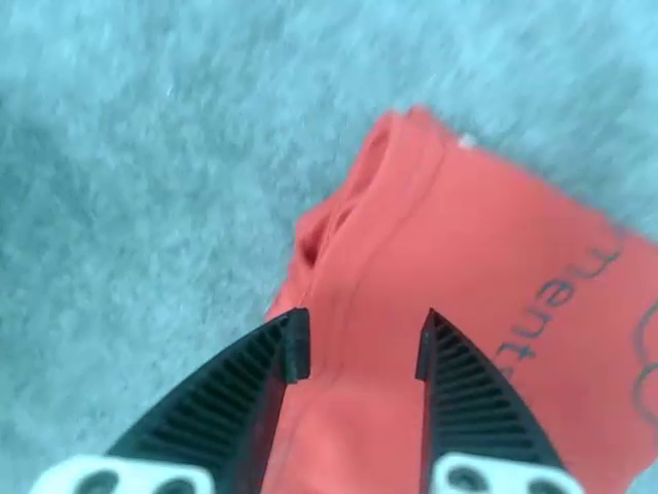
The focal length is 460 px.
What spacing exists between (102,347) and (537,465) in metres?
0.151

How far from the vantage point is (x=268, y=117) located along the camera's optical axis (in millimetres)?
152

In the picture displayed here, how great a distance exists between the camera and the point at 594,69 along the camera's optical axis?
0.157m

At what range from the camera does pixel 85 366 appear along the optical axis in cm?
17.1

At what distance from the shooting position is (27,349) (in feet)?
0.549

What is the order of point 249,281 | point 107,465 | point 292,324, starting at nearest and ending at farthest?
point 107,465, point 292,324, point 249,281

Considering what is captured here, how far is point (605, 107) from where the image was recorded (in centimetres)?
16.1

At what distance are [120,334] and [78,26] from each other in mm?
103

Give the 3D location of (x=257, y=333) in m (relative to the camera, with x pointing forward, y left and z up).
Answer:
(0.117, 0.021, -0.022)

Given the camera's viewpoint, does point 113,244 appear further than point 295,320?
Yes

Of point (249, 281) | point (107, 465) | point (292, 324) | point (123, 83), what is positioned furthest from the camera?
point (249, 281)

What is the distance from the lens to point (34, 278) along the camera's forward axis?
16.0cm

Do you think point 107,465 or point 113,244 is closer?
point 107,465

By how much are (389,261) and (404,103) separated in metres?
0.055

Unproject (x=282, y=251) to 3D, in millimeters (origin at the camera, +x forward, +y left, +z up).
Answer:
(165, 20, -1)

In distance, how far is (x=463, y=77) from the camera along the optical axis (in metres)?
0.154

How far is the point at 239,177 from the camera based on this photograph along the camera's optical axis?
15.6 centimetres

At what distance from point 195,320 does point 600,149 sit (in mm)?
158

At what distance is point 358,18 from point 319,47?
15mm

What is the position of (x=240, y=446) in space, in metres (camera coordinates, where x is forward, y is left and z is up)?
(0.083, 0.018, -0.035)

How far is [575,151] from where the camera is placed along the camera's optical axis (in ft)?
0.540

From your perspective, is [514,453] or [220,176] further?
[220,176]
